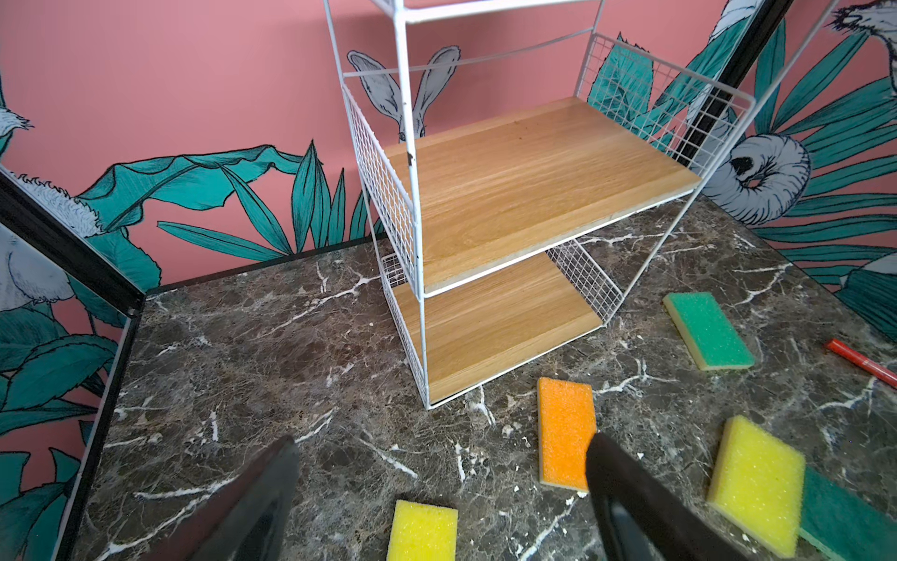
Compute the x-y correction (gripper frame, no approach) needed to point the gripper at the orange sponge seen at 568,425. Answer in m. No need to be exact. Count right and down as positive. (0.16, 0.25)
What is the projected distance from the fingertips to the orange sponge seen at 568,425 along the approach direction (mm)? 207
